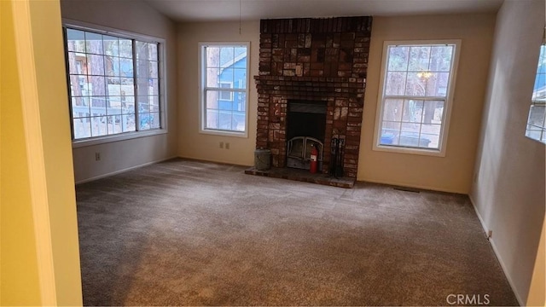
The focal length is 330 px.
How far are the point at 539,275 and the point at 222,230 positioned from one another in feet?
7.57

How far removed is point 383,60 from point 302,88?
121 centimetres

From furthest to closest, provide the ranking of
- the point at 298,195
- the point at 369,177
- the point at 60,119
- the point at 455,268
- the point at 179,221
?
the point at 369,177 > the point at 298,195 > the point at 179,221 > the point at 455,268 > the point at 60,119

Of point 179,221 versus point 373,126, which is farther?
point 373,126

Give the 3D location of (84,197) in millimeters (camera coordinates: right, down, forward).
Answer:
(-2190, 511, 3791)

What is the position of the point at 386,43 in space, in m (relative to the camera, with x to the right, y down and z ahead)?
(1.58, -1.54, 4.54)

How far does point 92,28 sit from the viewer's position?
4230 mm

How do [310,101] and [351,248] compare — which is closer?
[351,248]

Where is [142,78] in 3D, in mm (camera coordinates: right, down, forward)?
(-2096, -1195, 5211)

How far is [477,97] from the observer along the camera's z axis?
426 cm

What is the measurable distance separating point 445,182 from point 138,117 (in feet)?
15.6

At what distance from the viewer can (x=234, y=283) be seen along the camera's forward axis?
7.32 feet

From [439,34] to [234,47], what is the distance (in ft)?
10.1

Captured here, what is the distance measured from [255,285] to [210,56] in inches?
174

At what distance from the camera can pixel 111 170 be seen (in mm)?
4809

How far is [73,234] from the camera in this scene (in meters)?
1.39

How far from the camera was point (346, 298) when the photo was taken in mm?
2107

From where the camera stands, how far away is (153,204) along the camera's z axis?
12.0 ft

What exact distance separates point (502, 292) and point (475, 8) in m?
3.38

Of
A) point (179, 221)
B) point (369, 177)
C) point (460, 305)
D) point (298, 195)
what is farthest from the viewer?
point (369, 177)

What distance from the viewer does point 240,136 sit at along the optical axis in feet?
18.6

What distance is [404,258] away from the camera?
2.65 m
